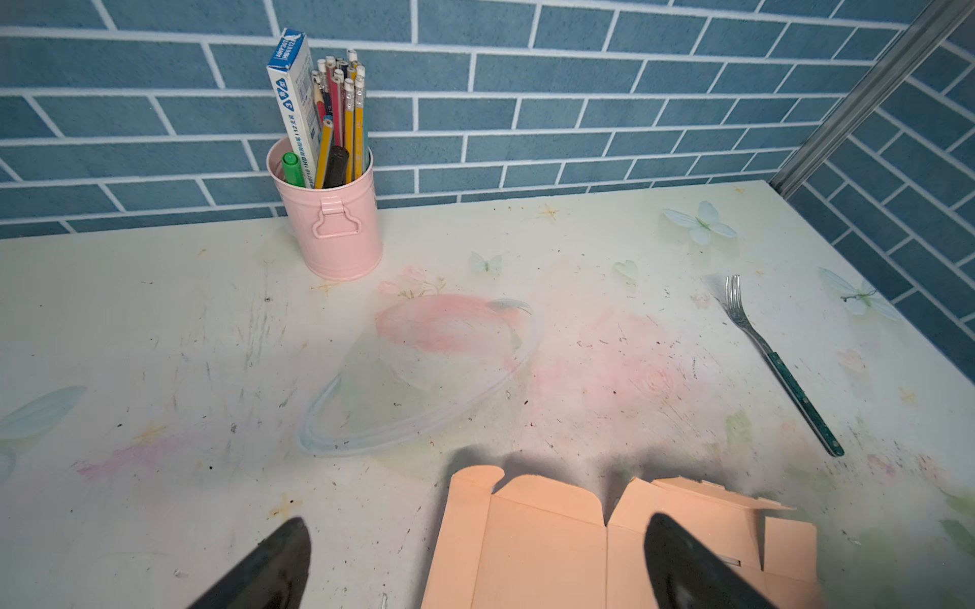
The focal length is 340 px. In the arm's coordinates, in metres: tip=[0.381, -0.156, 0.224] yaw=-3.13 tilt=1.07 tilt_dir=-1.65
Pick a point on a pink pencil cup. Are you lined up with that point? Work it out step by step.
Pink pencil cup: at (333, 216)
Going straight down, the gripper lands at: (429, 565)
Offset right in the image ≈ -0.115 m
Offset up in the image ≈ 0.266 m
Image right, in the arm's axes = (cos(yaw), sin(yaw)) = (cos(-3.13), sin(-3.13)) = (-1.000, -0.012)
Image up, in the arm's axes = (-sin(yaw), cos(yaw)) = (0.012, -1.000)
Move = offset right * image right + offset up * image up = -0.115 * (-1.000, -0.012) + 0.266 * (0.012, -1.000) = (0.118, -0.265) m
Target = tip + move = (0.381, -0.156) + (0.118, -0.265) = (0.499, -0.421) m
Length of the move = sqrt(0.118^2 + (-0.265)^2) = 0.290 m
Lined up (within 0.02 m)? 0.290 >= 0.02, so no
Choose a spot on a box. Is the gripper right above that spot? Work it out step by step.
Box: at (526, 550)
Going straight down, the gripper lands at: (429, 565)
Offset right in the image ≈ 0.081 m
Offset up in the image ≈ 0.009 m
Image right, in the arm's axes = (cos(yaw), sin(yaw)) = (cos(-3.13), sin(-3.13)) = (-1.000, -0.012)
Image up, in the arm's axes = (-sin(yaw), cos(yaw)) = (0.012, -1.000)
Move = offset right * image right + offset up * image up = 0.081 * (-1.000, -0.012) + 0.009 * (0.012, -1.000) = (-0.081, -0.010) m
Target = tip + move = (0.381, -0.156) + (-0.081, -0.010) = (0.300, -0.166) m
Length of the move = sqrt((-0.081)^2 + (-0.010)^2) = 0.082 m
Lined up (within 0.02 m)? 0.082 >= 0.02, so no
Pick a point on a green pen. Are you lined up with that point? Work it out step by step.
Green pen: at (289, 161)
Going straight down, the gripper lands at: (429, 565)
Offset right in the image ≈ -0.141 m
Offset up in the image ≈ 0.265 m
Image right, in the arm's axes = (cos(yaw), sin(yaw)) = (cos(-3.13), sin(-3.13)) = (-1.000, -0.012)
Image up, in the arm's axes = (-sin(yaw), cos(yaw)) = (0.012, -1.000)
Move = offset right * image right + offset up * image up = -0.141 * (-1.000, -0.012) + 0.265 * (0.012, -1.000) = (0.144, -0.263) m
Target = tip + move = (0.381, -0.156) + (0.144, -0.263) = (0.525, -0.419) m
Length of the move = sqrt(0.144^2 + (-0.263)^2) = 0.300 m
Lined up (within 0.02 m)? 0.300 >= 0.02, so no
